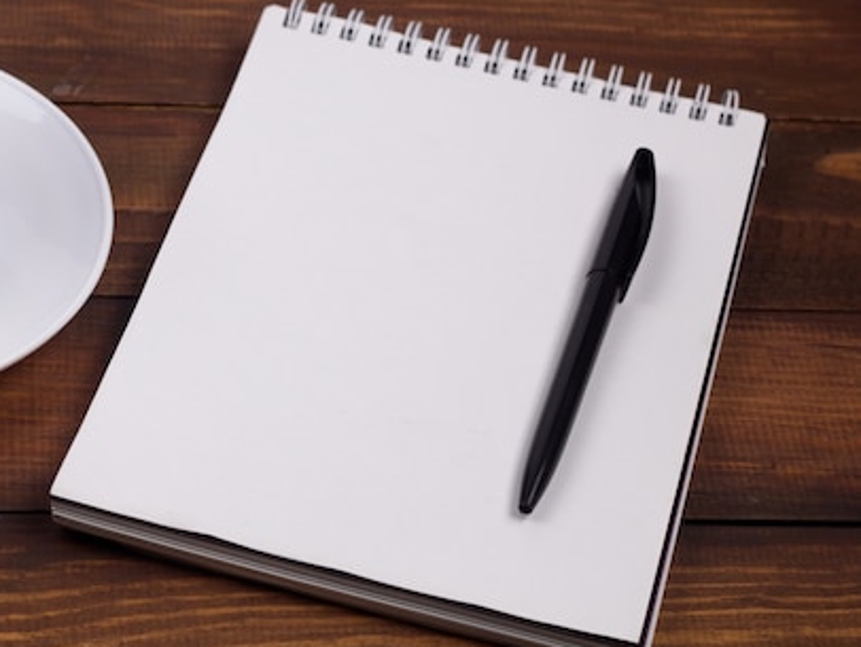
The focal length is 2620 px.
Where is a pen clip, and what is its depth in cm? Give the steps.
Position in the image: (633, 219)
Endpoints: (618, 300), (645, 149)
Apparent size = √((645 − 618)² + (300 − 149)²) = 153 px
True size ≈ 4.4 cm
Depth = focal length × true size / apparent size = 2620 × 4.4 / 153 = 75.3 cm
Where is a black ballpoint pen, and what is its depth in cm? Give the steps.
Position in the image: (592, 319)
Endpoints: (524, 510), (652, 153)
Apparent size = √((652 − 524)² + (510 − 153)²) = 379 px
True size ≈ 10.5 cm
Depth = focal length × true size / apparent size = 2620 × 10.5 / 379 = 72.6 cm
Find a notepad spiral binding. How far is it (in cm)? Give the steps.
Position in the image: (518, 66)
Endpoints: (285, 15), (739, 109)
Apparent size = √((739 − 285)² + (109 − 15)²) = 464 px
True size ≈ 14.2 cm
Depth = focal length × true size / apparent size = 2620 × 14.2 / 464 = 80.2 cm
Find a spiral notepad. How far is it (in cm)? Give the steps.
Position in the image: (420, 338)
Endpoints: (147, 548), (732, 96)
Apparent size = √((732 − 147)² + (548 − 96)²) = 739 px
True size ≈ 20.3 cm
Depth = focal length × true size / apparent size = 2620 × 20.3 / 739 = 72.0 cm
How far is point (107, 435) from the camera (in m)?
0.69
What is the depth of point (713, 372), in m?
0.73
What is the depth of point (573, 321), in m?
0.72
